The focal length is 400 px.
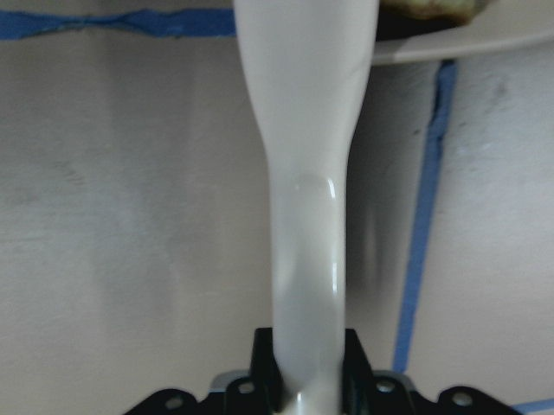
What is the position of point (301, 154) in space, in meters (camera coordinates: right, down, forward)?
(0.008, -0.019, 0.135)

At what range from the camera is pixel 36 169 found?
0.178 metres

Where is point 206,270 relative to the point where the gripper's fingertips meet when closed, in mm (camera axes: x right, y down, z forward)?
(-51, -25, 54)

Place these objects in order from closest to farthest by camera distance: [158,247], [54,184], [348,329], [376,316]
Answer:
1. [348,329]
2. [54,184]
3. [158,247]
4. [376,316]

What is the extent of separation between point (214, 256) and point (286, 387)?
0.305 ft

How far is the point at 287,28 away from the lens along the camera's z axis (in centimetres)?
12.3

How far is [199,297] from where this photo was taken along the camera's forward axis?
0.220m

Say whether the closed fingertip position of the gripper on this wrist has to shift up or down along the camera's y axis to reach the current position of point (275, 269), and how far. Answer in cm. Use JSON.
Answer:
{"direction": "up", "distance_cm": 3.6}

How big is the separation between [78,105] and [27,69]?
0.075ft

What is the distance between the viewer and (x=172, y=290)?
0.704 feet

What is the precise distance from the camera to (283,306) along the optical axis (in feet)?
0.449

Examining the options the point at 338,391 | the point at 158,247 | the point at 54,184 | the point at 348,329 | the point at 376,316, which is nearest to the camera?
the point at 338,391

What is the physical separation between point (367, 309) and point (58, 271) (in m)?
0.166

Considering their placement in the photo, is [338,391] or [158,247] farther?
[158,247]

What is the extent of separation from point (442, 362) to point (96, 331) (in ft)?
0.681

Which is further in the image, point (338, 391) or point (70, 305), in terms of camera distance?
point (70, 305)

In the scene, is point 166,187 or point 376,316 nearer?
point 166,187

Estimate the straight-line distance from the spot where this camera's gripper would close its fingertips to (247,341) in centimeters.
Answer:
8.6

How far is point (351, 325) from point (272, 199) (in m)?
0.127

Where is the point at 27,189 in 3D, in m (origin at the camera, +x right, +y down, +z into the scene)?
(-0.113, -0.009, 0.180)

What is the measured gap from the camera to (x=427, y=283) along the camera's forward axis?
23.0 centimetres

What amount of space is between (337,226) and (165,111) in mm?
96

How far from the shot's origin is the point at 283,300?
0.137m

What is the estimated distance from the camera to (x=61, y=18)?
159 mm

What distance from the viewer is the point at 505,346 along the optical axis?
25.5cm

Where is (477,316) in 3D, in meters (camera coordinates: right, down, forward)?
(0.120, 0.065, 0.243)

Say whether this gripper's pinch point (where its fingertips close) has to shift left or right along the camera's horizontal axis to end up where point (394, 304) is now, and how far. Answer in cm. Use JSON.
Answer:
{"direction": "right", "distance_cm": 5.4}
